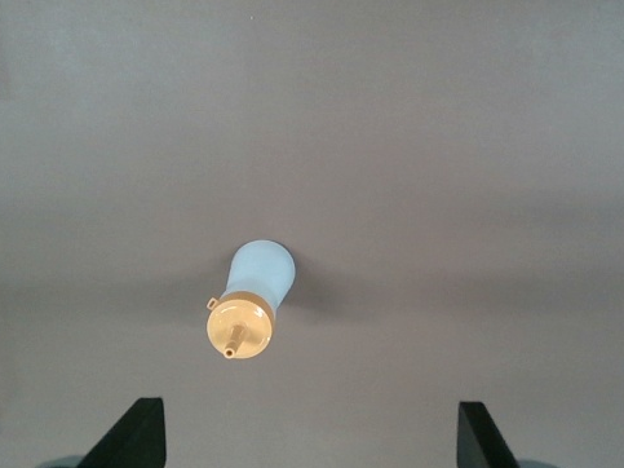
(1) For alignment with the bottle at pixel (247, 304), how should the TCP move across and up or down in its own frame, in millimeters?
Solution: 68 mm left, then 28 mm down
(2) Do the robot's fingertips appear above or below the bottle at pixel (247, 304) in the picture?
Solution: below
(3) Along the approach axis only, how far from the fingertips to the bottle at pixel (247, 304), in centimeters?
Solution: 23.7 cm
